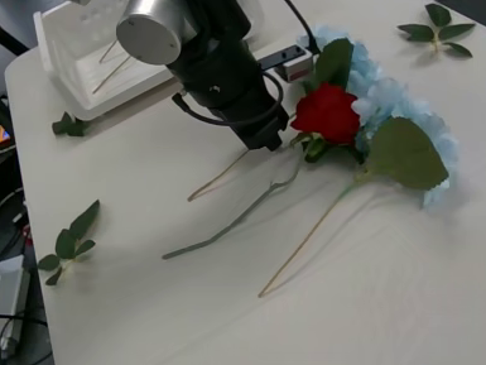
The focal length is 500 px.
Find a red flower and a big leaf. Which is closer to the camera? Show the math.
Red flower: pixel (330, 113), depth ≈ 60.1 cm
Big leaf: pixel (404, 152), depth ≈ 52.7 cm
Comparison: 52.7 < 60.1
Closer: big leaf
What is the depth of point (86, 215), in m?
0.71
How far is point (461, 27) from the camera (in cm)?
73.1
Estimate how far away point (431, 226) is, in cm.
54.0
